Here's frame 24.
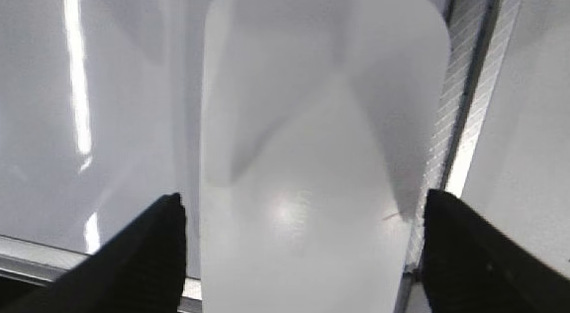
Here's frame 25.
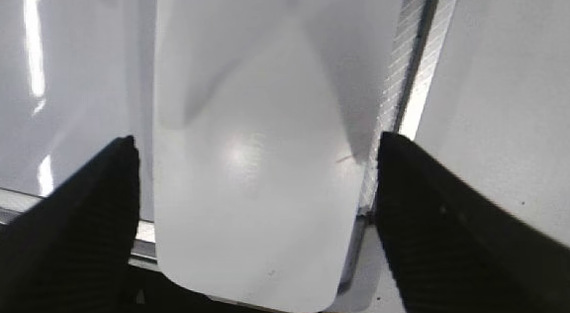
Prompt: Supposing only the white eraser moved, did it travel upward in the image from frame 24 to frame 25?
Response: yes

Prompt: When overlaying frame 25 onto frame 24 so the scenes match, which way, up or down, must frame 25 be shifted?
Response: down

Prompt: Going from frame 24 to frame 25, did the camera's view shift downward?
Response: yes

